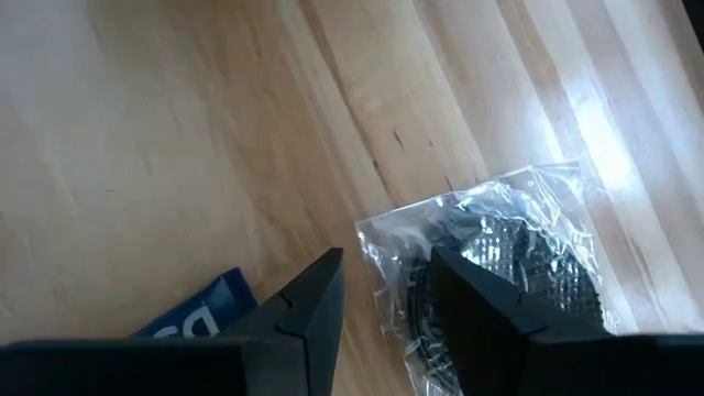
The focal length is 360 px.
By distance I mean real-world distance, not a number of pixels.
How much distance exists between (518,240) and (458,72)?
0.072 metres

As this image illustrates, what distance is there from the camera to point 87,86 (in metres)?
0.099

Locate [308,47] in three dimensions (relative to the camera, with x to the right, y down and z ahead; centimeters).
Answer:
(-1.8, -5.3, 12.5)

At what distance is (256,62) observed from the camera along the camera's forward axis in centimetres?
11.8

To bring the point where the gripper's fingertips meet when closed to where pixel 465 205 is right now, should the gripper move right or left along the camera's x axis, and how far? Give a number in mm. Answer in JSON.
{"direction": "right", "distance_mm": 31}

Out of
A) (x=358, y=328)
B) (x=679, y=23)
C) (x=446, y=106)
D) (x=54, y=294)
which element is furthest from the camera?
(x=679, y=23)

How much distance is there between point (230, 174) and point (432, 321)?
8.4cm

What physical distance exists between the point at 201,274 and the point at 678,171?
9.64 inches

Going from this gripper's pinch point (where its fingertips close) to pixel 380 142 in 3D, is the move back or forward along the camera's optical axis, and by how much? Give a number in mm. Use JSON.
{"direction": "forward", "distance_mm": 21}

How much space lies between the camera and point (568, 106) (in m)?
0.169

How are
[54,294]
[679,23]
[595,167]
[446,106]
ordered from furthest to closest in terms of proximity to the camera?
1. [679,23]
2. [595,167]
3. [446,106]
4. [54,294]

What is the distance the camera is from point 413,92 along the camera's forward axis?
13.8cm

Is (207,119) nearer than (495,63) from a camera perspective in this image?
Yes

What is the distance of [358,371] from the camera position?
0.119 m

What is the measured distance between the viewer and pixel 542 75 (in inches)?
6.49

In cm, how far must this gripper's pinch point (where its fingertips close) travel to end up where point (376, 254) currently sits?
1.7

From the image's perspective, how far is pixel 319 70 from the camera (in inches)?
4.93

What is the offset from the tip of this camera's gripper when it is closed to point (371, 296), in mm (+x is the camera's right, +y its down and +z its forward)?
(-6, 15, 14)

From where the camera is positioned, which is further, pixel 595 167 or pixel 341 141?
pixel 595 167

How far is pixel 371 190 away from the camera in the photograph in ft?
0.417

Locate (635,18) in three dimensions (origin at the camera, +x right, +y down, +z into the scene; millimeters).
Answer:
(153, -100, 196)

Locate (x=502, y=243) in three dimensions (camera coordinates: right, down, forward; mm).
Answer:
(55, 17, 136)

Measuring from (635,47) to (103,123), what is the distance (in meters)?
0.250

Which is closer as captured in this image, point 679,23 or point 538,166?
point 538,166

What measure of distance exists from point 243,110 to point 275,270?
52 millimetres

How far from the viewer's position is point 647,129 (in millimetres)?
189
